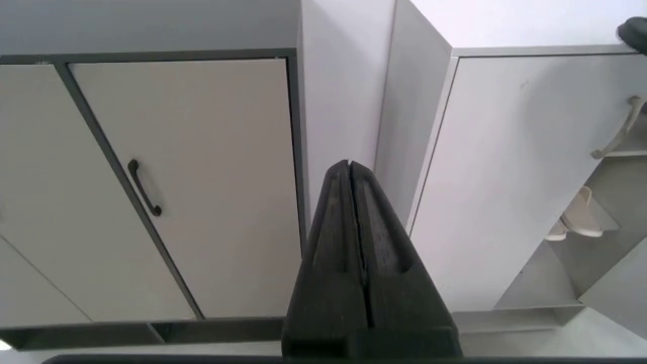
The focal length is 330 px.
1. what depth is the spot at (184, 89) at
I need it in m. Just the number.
0.387
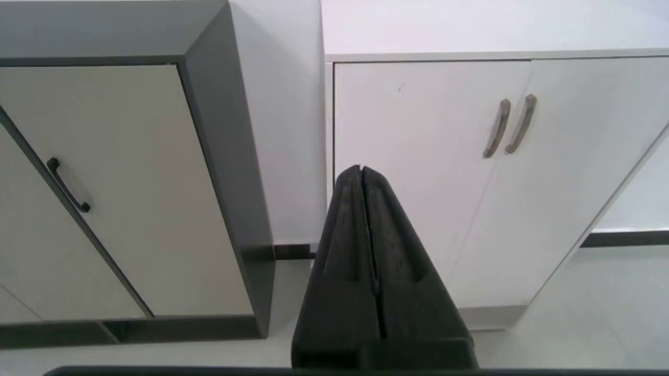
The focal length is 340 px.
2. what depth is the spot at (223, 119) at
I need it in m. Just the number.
0.573
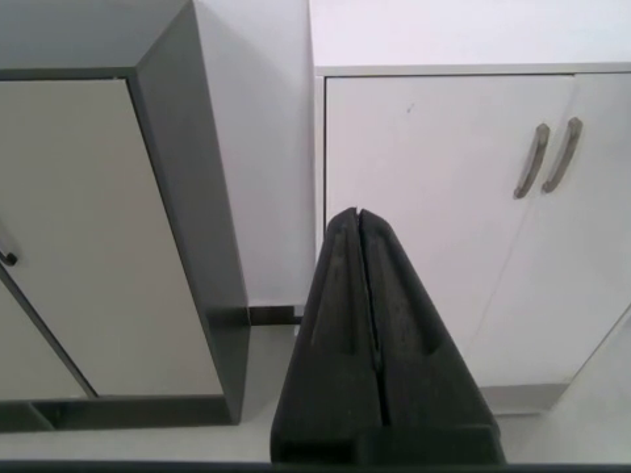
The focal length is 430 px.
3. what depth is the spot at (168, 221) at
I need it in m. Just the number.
0.541
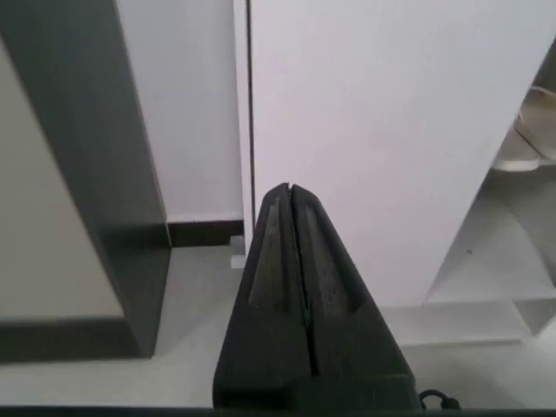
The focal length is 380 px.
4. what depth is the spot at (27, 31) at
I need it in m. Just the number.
0.306
